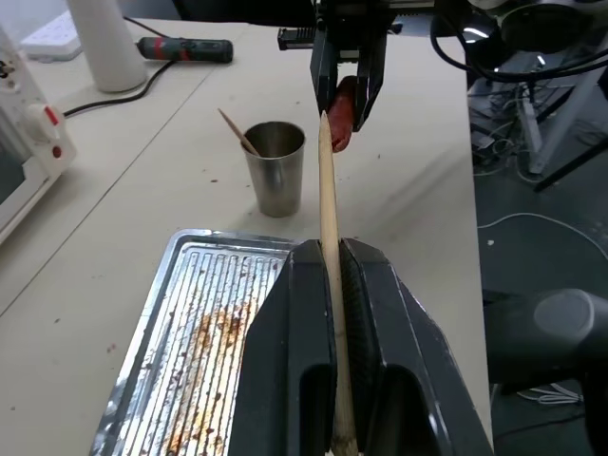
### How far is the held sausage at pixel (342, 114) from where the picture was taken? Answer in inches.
It's roughly 8.5 inches from the lens.

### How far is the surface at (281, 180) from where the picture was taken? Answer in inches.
It's roughly 13.7 inches from the lens.

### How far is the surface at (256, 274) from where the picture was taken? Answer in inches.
It's roughly 13.0 inches from the lens.

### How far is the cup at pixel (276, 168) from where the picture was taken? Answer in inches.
It's roughly 13.3 inches from the lens.

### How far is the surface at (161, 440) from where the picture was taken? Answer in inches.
It's roughly 9.5 inches from the lens.

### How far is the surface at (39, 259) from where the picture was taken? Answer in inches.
It's roughly 14.1 inches from the lens.

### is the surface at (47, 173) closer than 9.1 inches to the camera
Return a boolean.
false

